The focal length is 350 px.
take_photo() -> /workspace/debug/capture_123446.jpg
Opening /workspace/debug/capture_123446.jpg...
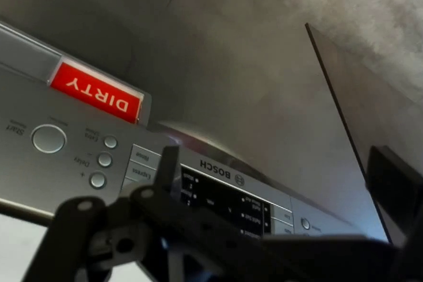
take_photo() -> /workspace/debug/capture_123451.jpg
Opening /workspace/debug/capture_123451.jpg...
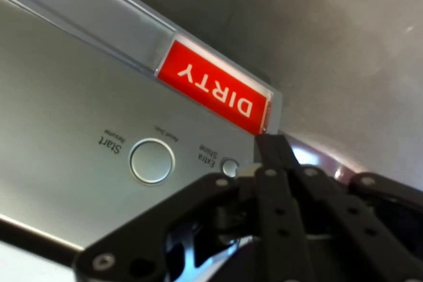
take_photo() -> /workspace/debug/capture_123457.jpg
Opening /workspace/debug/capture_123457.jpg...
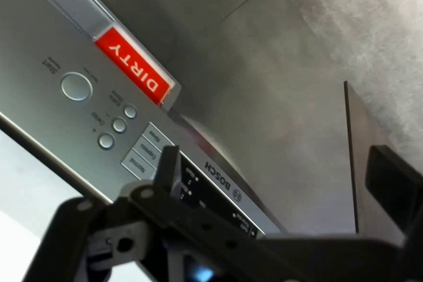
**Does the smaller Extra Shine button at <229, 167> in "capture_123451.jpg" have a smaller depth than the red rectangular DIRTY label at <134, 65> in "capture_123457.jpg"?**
Yes.

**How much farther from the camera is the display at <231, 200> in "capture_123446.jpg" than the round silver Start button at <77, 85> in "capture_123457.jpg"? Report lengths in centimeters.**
6.4

